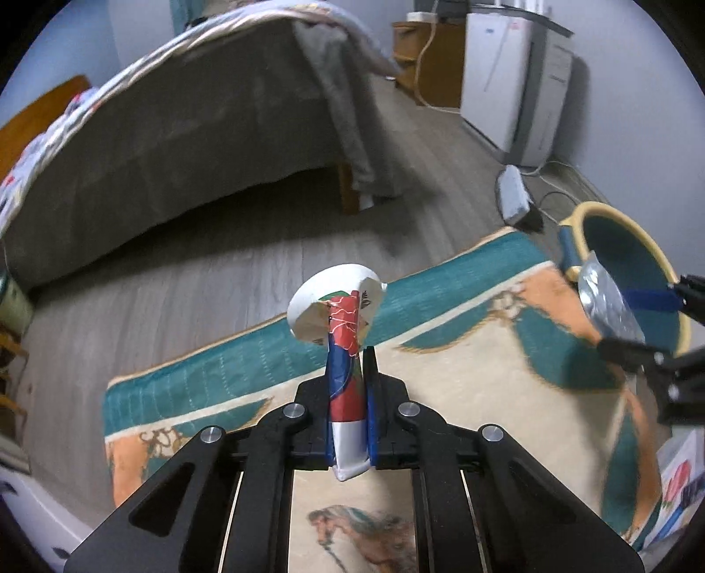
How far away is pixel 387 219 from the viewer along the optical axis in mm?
633

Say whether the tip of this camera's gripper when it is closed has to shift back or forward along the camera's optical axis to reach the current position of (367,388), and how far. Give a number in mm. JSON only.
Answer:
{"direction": "back", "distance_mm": 43}

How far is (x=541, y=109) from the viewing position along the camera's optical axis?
0.586m

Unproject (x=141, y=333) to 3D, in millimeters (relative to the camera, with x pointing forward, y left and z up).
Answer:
(495, 503, -100)

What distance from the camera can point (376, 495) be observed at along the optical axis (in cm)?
15.1

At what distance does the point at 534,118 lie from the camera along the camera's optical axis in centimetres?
61.8

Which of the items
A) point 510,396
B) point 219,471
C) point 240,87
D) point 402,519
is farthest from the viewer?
point 240,87

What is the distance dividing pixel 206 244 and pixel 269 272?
231 mm

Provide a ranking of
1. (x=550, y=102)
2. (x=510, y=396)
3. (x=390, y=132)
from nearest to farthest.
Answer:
(x=510, y=396), (x=550, y=102), (x=390, y=132)

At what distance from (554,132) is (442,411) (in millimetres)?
1051

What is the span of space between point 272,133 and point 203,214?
1.327 feet

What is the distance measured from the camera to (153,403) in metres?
0.180

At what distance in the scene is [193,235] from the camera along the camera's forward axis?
660 millimetres

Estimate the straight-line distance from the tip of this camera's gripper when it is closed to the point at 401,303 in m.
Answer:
0.101

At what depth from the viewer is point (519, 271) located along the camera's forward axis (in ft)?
0.754

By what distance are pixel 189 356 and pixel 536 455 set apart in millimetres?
314

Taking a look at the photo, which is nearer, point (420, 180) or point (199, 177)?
point (199, 177)

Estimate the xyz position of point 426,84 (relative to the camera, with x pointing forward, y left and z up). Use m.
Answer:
(1.041, -0.369, 1.040)

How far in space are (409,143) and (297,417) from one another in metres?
1.009

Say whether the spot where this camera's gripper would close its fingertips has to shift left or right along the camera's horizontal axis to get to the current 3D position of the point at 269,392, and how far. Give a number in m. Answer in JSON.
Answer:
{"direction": "left", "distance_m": 0.063}

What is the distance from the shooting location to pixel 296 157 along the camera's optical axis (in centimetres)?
49.5

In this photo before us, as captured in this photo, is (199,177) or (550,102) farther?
(550,102)

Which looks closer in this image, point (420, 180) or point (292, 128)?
point (292, 128)

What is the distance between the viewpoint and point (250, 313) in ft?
1.678

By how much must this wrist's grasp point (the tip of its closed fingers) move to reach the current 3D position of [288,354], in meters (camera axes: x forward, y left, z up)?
(0.073, 0.050, -0.014)

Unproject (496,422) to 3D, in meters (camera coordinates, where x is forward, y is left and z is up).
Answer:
(0.169, -0.109, -0.100)

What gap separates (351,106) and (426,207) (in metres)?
0.339
